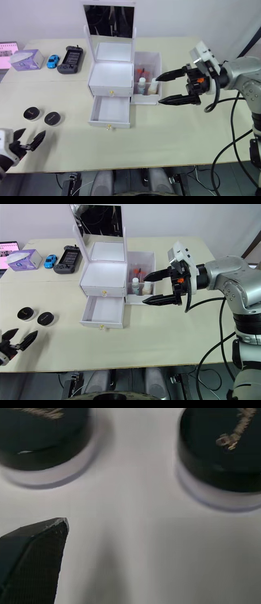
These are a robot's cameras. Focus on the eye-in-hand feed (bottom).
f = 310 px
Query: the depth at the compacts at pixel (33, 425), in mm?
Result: It's about 144 mm away.
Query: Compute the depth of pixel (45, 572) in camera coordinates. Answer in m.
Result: Pixel (45, 572) sits about 0.080 m away.
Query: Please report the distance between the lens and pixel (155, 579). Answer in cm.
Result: Depth: 12.7 cm.
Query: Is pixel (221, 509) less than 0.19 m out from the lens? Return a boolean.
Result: true
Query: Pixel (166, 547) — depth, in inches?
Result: It's about 5.3 in away.
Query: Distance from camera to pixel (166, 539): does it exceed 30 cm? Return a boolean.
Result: false
